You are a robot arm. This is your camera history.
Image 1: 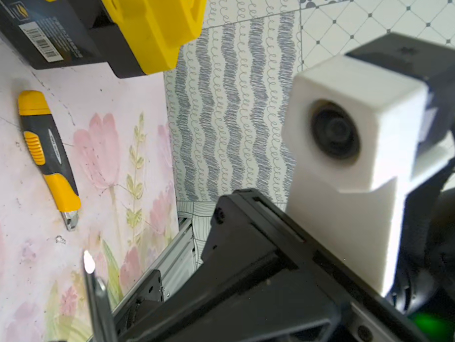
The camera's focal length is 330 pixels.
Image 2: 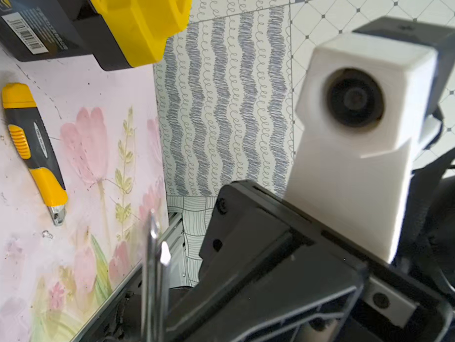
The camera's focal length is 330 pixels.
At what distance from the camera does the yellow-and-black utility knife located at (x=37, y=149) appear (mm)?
309
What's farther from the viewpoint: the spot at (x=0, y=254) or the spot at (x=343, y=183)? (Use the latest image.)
spot at (x=0, y=254)
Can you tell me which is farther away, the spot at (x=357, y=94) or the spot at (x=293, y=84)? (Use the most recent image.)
spot at (x=293, y=84)
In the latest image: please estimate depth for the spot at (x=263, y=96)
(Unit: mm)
699
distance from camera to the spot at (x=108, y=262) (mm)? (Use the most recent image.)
472
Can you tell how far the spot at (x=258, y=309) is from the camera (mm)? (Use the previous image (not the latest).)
123
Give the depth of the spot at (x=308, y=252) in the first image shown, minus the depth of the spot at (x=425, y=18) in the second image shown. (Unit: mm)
-473
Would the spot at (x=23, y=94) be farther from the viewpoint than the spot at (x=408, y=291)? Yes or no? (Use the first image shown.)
yes
